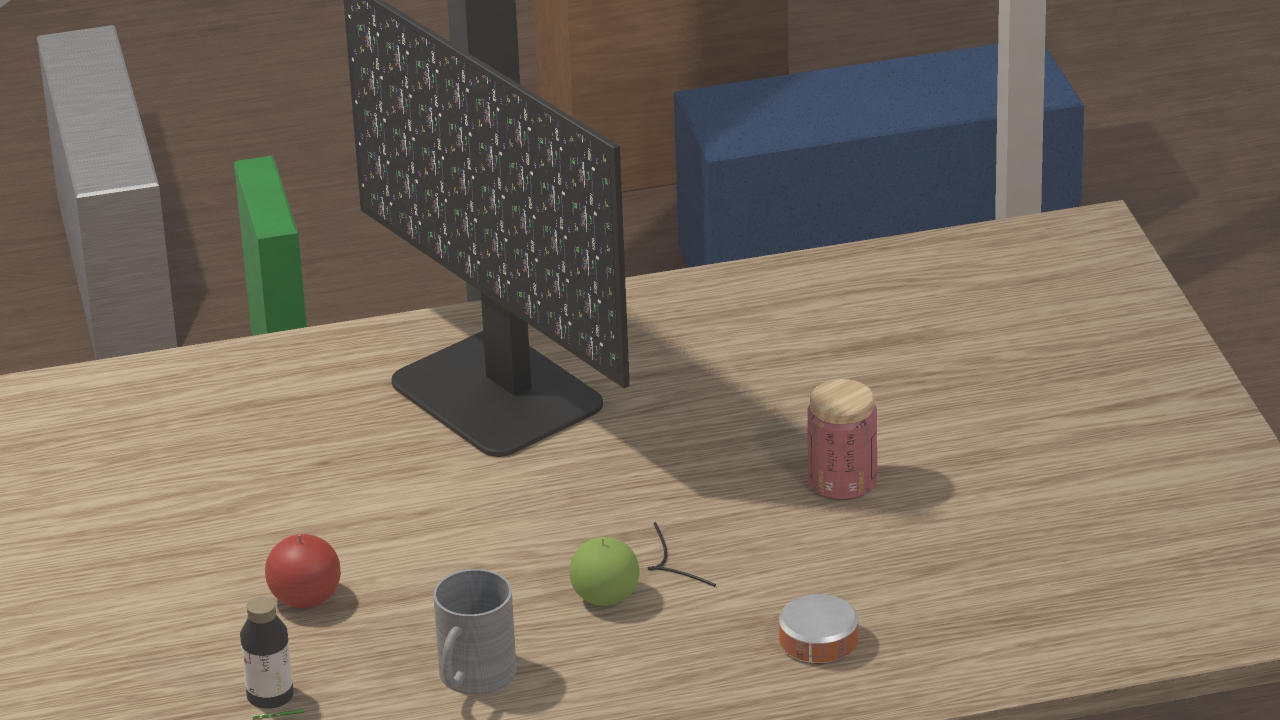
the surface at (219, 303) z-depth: 21 feet
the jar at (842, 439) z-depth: 15 feet
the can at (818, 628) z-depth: 15 feet
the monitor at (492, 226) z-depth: 16 feet
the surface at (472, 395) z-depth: 16 feet
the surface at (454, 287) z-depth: 22 feet
